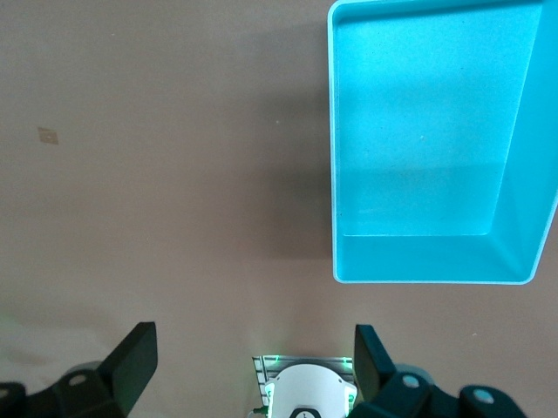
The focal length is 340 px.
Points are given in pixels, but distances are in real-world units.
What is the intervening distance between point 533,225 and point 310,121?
11.64 inches

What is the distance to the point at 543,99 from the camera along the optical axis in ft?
1.201

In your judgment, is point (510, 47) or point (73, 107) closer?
point (510, 47)

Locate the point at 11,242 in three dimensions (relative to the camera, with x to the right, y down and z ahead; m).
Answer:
(-0.498, 0.060, 0.618)

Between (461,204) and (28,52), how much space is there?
2.081 feet

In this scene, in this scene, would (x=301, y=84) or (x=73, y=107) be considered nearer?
(x=301, y=84)

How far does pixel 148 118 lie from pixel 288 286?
0.346 meters

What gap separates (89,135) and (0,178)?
19.8 cm

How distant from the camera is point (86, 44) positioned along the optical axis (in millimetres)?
441

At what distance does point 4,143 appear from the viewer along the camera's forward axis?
1.721 feet

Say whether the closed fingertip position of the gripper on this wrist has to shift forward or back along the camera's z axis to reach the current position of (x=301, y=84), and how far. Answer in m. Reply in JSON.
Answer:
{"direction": "forward", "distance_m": 0.267}

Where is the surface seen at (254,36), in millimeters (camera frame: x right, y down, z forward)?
(-33, -214, 411)

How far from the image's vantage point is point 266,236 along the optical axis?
0.542 m

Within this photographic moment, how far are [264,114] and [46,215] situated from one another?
42.7 cm

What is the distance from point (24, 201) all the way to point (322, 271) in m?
0.520

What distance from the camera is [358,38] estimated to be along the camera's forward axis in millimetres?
397

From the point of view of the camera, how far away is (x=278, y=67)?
42.5cm

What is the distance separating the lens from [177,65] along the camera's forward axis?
1.440 ft

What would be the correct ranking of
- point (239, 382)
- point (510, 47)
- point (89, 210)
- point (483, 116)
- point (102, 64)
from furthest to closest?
point (239, 382) → point (89, 210) → point (102, 64) → point (483, 116) → point (510, 47)

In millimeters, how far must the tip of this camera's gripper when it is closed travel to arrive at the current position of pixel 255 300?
457

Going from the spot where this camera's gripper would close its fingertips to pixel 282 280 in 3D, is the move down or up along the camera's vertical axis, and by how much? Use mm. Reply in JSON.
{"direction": "down", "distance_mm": 61}

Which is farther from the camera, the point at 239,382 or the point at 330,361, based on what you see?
the point at 239,382

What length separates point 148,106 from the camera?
468mm

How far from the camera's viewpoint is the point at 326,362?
0.666 meters

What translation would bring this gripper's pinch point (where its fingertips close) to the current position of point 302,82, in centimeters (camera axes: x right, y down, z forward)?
(3.8, -22.3, 26.5)

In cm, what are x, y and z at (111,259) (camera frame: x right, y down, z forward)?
(-30.8, 9.0, 60.7)

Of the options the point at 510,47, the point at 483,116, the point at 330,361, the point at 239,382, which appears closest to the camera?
the point at 510,47
